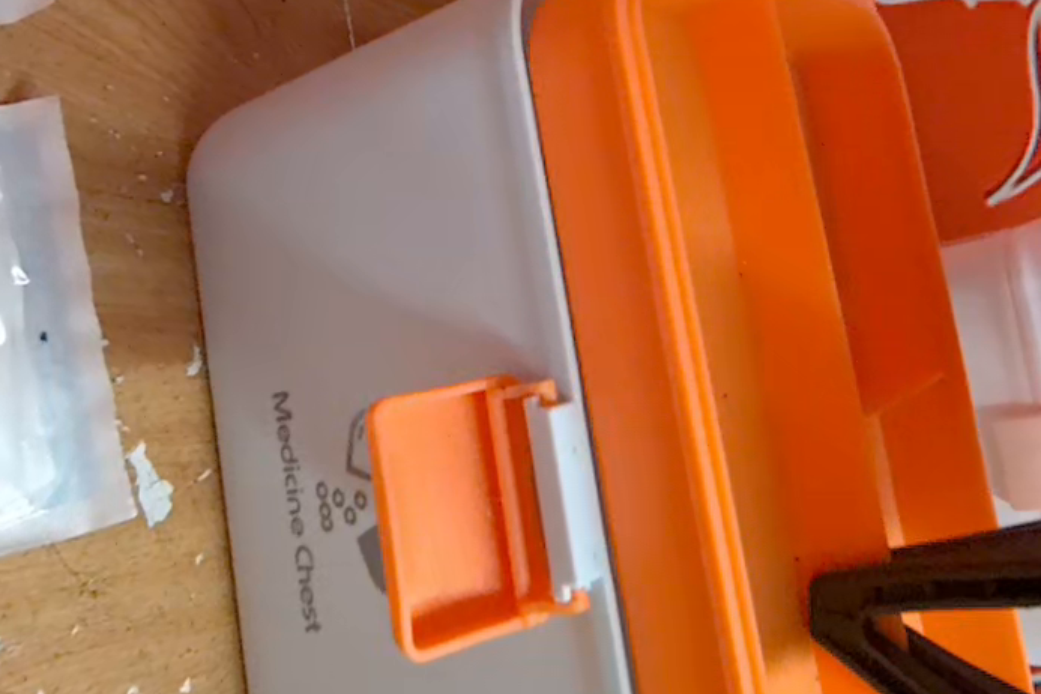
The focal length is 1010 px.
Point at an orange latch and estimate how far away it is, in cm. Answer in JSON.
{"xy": [466, 564], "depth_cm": 18.8}
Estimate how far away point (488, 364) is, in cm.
21.4
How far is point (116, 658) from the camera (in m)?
0.244
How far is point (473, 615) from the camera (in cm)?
18.6
